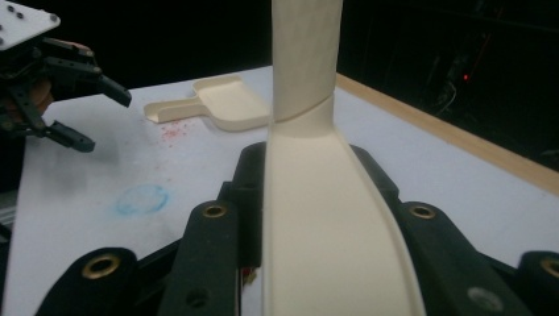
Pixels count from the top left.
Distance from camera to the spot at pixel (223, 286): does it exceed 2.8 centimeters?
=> Yes
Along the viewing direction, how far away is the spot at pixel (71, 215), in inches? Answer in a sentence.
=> The spot at pixel (71, 215) appears at a camera distance of 10.6 inches.
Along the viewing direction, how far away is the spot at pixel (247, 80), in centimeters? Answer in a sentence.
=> In this image, the depth of the spot at pixel (247, 80) is roughly 56.0 centimeters.
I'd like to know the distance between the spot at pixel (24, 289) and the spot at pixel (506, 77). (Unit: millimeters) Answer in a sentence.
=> The distance of the spot at pixel (24, 289) from the spot at pixel (506, 77) is about 1974 millimeters.
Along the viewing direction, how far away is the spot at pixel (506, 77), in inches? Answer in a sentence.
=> Relative to the camera, the spot at pixel (506, 77) sits at a depth of 59.2 inches.
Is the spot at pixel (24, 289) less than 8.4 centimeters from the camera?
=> No
